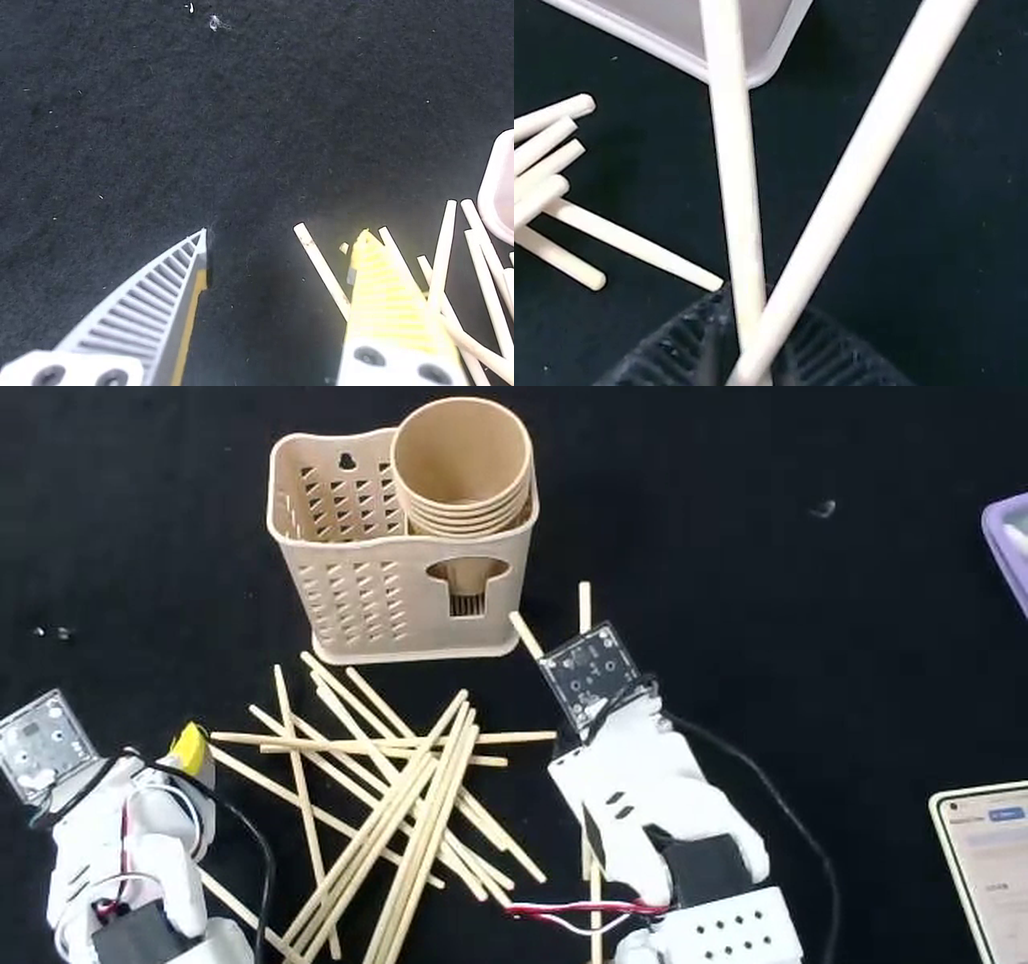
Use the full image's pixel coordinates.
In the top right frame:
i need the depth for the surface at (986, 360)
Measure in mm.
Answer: 181 mm or so.
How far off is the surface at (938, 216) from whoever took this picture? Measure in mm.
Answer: Depth: 194 mm.
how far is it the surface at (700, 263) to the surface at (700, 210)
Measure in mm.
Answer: roughly 17 mm
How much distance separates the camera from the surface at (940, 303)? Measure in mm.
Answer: Somewhere near 185 mm.
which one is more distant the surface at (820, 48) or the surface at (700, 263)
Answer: Probably the surface at (820, 48).
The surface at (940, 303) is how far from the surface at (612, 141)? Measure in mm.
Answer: About 120 mm.
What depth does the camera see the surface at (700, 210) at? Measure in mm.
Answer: Roughly 181 mm from the viewpoint.
